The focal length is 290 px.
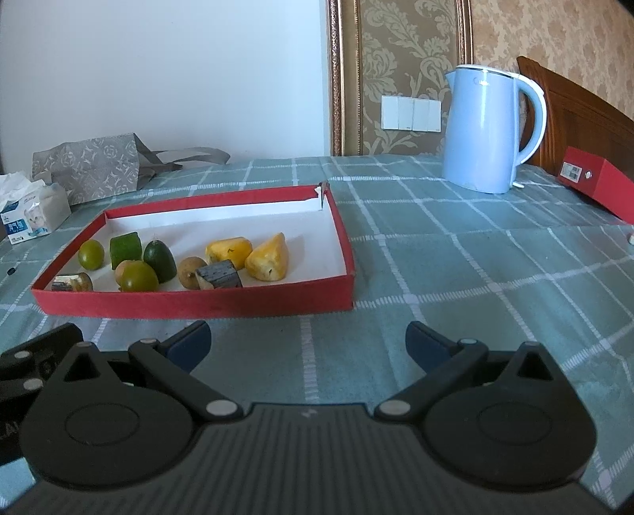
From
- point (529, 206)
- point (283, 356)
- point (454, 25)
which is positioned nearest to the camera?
point (283, 356)

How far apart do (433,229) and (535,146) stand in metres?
0.315

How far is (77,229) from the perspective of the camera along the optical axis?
1.268 ft

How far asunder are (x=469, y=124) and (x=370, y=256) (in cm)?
35.4

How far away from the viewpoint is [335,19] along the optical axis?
53.9 cm

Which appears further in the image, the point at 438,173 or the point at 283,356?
the point at 438,173

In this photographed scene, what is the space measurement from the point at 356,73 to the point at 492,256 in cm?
55.8

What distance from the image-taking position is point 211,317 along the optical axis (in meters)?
0.220

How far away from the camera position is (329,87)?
0.636 meters

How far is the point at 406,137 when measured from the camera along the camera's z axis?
71.6cm

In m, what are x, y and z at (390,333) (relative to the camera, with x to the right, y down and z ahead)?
(0.060, 0.060, 0.206)

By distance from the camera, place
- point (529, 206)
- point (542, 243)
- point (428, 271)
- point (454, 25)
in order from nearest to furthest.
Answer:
point (428, 271), point (542, 243), point (529, 206), point (454, 25)

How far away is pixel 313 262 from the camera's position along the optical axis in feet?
0.931

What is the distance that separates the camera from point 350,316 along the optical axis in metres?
0.222

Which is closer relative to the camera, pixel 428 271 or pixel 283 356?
pixel 283 356

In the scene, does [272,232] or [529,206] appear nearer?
[272,232]

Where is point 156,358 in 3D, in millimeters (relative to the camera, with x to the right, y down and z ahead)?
(-44, 31, 73)

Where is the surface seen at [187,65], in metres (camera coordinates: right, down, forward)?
(-0.331, -0.509, 0.642)

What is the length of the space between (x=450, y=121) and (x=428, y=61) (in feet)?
0.938

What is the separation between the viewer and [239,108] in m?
0.727

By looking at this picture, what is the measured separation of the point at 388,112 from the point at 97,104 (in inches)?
33.61

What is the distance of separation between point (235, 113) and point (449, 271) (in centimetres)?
69.8

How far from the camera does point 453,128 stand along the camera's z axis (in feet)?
1.548
